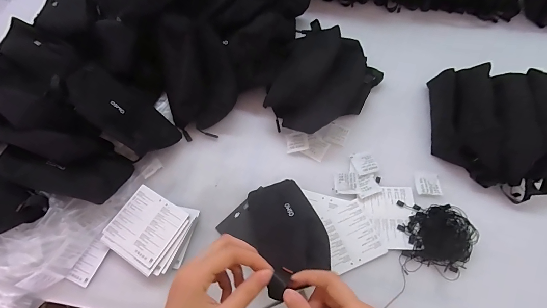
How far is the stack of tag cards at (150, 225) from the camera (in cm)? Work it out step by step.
Endpoints: (170, 201), (122, 258)
Real size ≈ 11.2 cm
Size in pixels = √((170 - 122)² + (258 - 201)²) = 75 px
Focal length ≈ 290 px
Distance from the camera = focal length · real size / size in pixels = 290 · 11.2 / 75 = 43.3 cm
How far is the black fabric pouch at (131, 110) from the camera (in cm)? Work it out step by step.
Endpoints: (71, 75), (176, 143)
Real size ≈ 20.8 cm
Size in pixels = √((176 - 71)² + (143 - 75)²) = 125 px
Distance from the camera = focal length · real size / size in pixels = 290 · 20.8 / 125 = 48.3 cm
